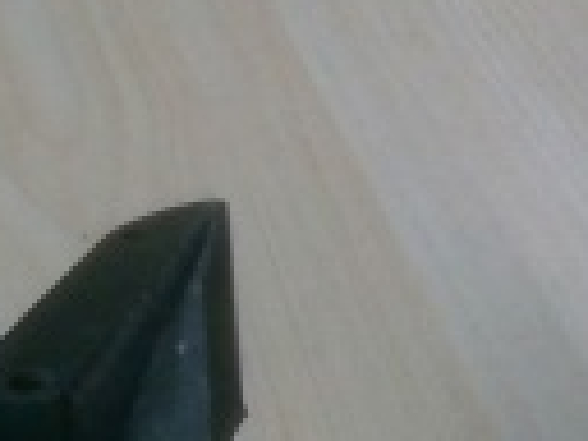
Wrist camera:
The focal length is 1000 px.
How far back from the lens is point [11, 273]? A rough figure will do.
Approximately 7 inches.
Next, the distance between point [11, 273] and point [562, 241]. A rough figure will do.
Approximately 4 inches.
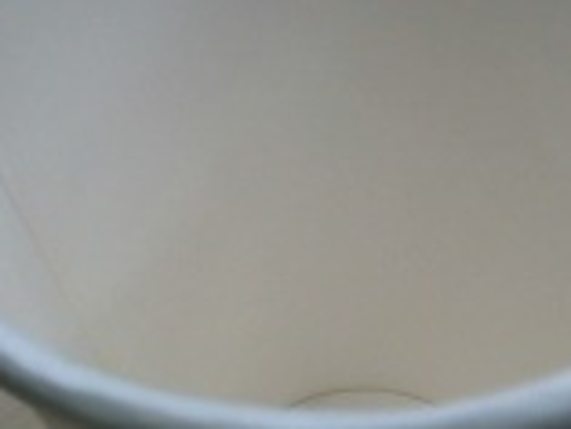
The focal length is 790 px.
How far back from the lens is point [194, 52]? A rough figure will do.
Approximately 4 inches.
Next, the distance between point [529, 347] and point [183, 176]. A rough figure will do.
Approximately 2 inches.
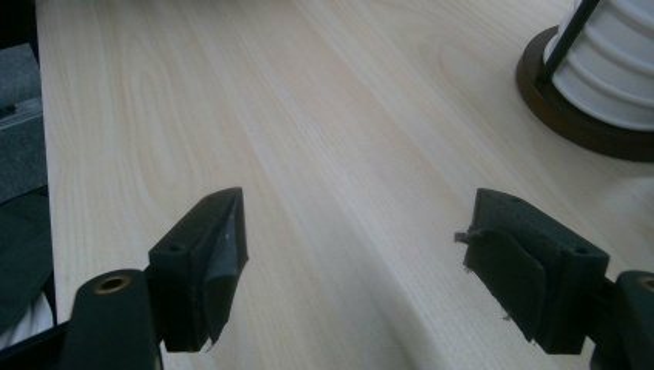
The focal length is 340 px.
How far back from the lens is point [224, 45]? A rough figure will do.
Approximately 9 inches.
Next, the distance between point [386, 250] and point [164, 216]. A rough figure will do.
Approximately 4 inches.
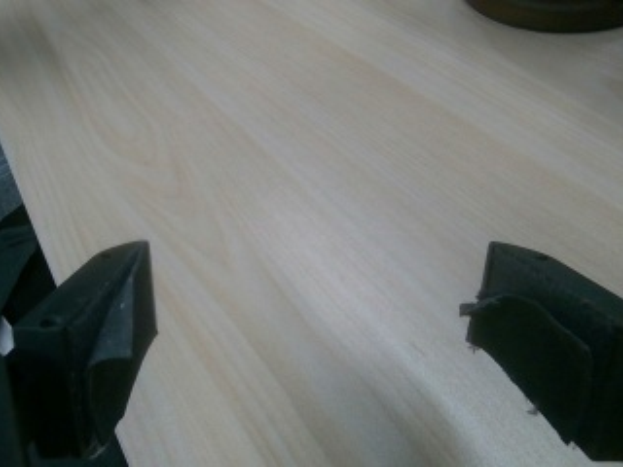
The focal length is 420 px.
How far back from the lens is point [536, 179]? A rough figure will do.
Approximately 7 inches.
Next, the distance between point [563, 203] and point [600, 63]. A rough figure will do.
Approximately 4 inches.
